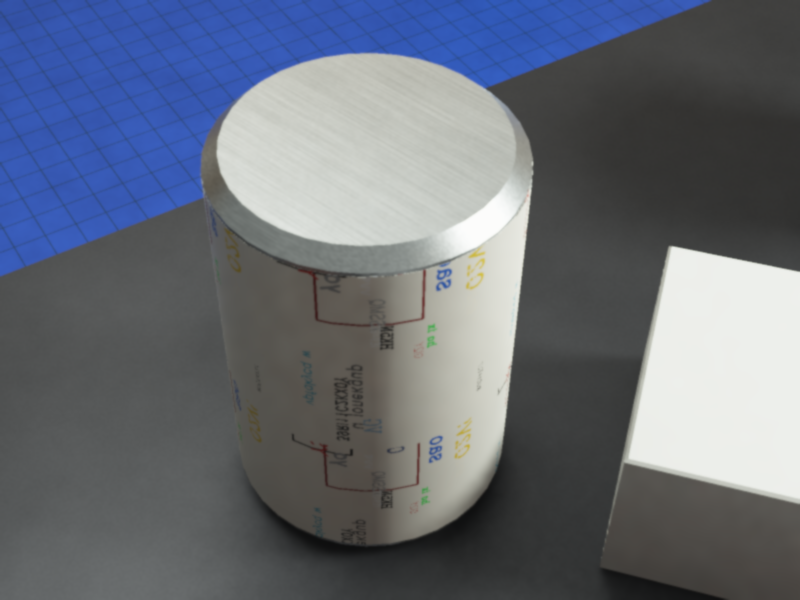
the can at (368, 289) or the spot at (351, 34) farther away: The spot at (351, 34)
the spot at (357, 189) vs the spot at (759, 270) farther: The spot at (759, 270)
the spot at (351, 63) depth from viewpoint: 30 cm
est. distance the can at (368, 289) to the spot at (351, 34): 149 cm
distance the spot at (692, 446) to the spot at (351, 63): 12 cm
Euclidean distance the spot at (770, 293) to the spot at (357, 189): 13 cm
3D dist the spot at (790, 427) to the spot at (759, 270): 5 cm
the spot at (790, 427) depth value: 30 cm
